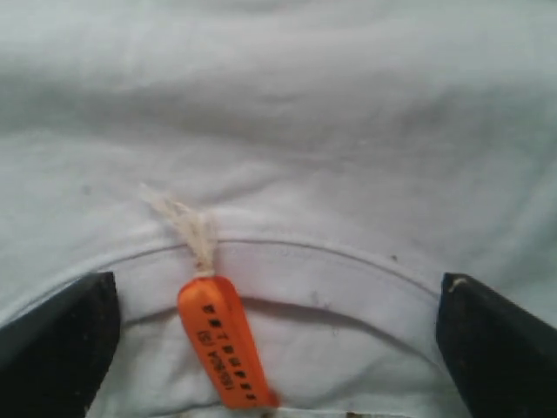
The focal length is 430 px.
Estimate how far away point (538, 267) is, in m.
0.133
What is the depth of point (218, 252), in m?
0.126
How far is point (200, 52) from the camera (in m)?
0.120
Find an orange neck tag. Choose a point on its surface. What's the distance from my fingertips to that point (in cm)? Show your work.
Where the fingertips would meet: at (282, 304), depth ≈ 12.0 cm
Orange neck tag: at (210, 304), depth ≈ 11.1 cm
Forward = object depth − fingertip depth = 11.1 − 12.0 = -0.9 cm
Right of the fingertips ≈ -1.9 cm
Down from the fingertips ≈ -0.2 cm
Distance = √(forward² + right² + down²) = √((-0.9)² + (-1.9)² + (-0.2)²) = 2.1 cm
